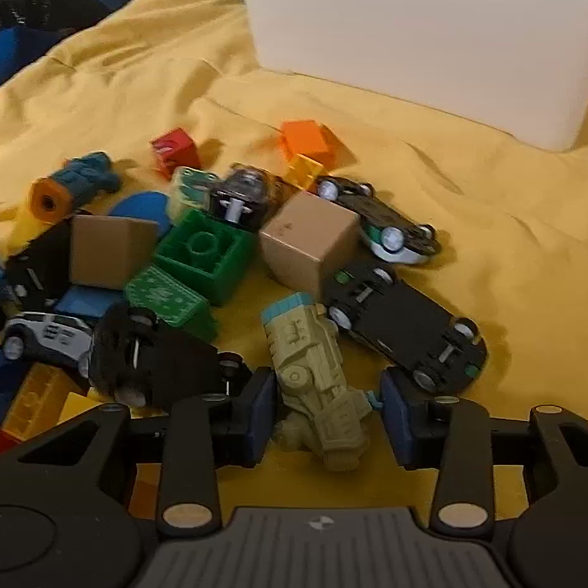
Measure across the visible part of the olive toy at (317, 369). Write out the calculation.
Real size ≈ 5.2 cm
Endpoints: (310, 301), (328, 469)
Size in pixels = √((328 - 310)² + (469 - 301)²) = 169 px
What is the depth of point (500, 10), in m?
0.202
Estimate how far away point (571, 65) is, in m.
0.205
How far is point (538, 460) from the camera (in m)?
0.076
